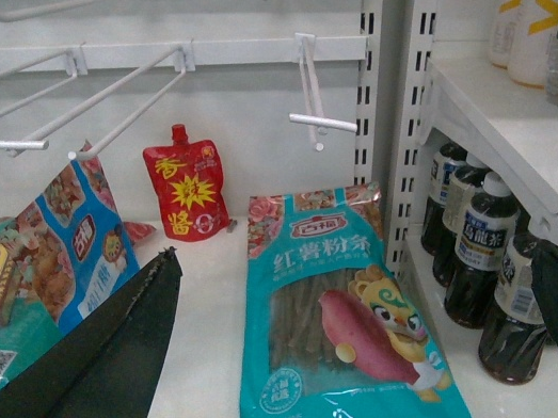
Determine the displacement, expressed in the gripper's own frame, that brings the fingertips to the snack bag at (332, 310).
12 mm right, then 280 mm down, then 232 mm forward
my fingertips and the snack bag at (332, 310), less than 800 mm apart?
Yes
